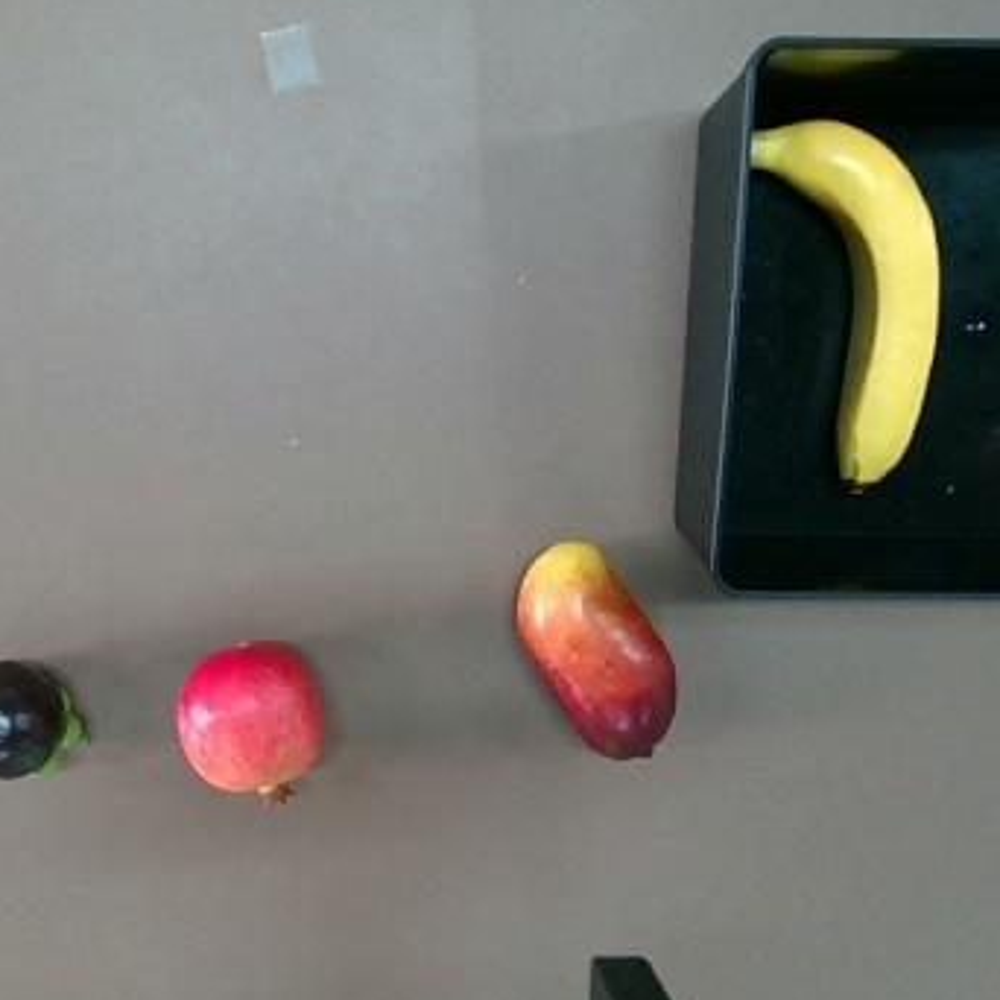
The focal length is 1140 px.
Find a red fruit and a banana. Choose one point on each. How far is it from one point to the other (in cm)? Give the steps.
Red fruit: at (606, 665), depth ~ 57.2 cm
Banana: at (834, 165), depth ~ 54.2 cm
Gap across the image ~ 26.4 cm
Depth gap = 57.2 - 54.2 = 3.0 cm
Total distance = sqrt(gap across the image**2 + depth gap**2) = sqrt(26.4**2 + 3.0**2) = 26.6 cm
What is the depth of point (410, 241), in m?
0.584
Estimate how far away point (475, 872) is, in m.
0.657
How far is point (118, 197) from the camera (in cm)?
58.2
